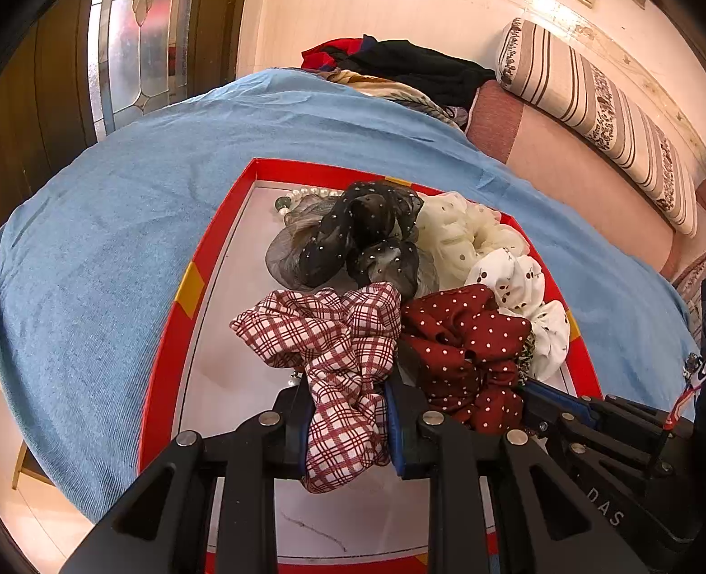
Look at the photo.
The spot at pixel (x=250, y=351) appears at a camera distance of 13 centimetres.
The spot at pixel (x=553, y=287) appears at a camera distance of 20 centimetres.
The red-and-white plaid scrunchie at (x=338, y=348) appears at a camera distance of 10 centimetres.
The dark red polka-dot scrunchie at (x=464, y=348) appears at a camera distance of 12 centimetres.
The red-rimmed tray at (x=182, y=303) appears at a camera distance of 12 centimetres.
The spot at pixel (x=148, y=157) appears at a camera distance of 24 centimetres.
